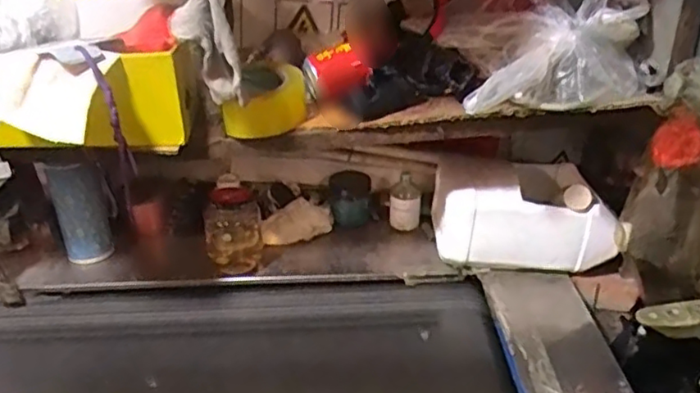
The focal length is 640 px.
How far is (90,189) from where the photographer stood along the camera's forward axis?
3.369 ft

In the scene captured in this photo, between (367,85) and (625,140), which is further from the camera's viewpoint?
(625,140)

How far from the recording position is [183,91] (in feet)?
2.62

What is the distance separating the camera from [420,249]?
1.06 meters

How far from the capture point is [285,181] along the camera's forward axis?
3.768 feet

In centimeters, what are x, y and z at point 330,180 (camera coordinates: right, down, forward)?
(-3.4, -2.8, 114.2)

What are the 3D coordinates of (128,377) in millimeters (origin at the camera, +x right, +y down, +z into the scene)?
(-290, 237, 843)

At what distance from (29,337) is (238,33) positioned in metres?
0.56

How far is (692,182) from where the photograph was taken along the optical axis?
801 millimetres

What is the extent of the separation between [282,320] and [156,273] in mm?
272

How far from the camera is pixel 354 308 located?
93.1 cm

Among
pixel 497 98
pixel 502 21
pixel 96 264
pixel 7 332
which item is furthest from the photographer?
pixel 96 264

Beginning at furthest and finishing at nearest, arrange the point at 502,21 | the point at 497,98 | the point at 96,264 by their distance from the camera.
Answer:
the point at 96,264 > the point at 502,21 > the point at 497,98

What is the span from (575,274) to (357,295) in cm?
33.4

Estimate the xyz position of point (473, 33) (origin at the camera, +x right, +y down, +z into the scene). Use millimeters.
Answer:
(164, -217, 857)

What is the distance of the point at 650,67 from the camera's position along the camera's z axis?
0.91 m

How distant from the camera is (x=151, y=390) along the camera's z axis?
32.09 inches

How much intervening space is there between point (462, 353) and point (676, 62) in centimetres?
45.1

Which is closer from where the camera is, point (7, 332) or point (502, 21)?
point (502, 21)

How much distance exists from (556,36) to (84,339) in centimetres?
75.8

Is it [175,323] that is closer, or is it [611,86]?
[611,86]

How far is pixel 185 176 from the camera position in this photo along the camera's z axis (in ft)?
3.52

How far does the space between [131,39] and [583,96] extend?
61.5 centimetres
